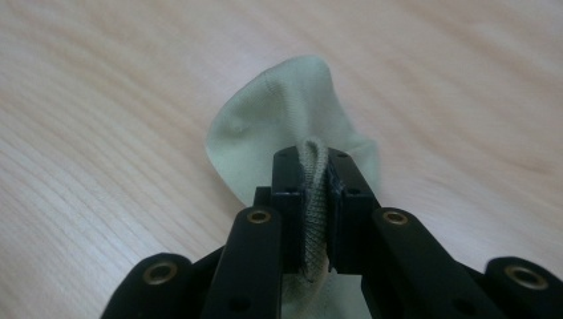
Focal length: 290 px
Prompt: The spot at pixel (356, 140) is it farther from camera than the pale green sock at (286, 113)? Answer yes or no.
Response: yes

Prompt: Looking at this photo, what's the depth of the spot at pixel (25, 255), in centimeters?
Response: About 12.4 centimeters.

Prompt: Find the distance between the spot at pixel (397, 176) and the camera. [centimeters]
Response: 14.1 centimeters or so.

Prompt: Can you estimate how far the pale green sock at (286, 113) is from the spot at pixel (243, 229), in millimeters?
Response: Best guess: 52 millimeters.

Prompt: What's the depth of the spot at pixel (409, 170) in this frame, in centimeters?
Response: It's about 14.2 centimeters away.

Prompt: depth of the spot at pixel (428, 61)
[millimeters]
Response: About 162 millimeters.

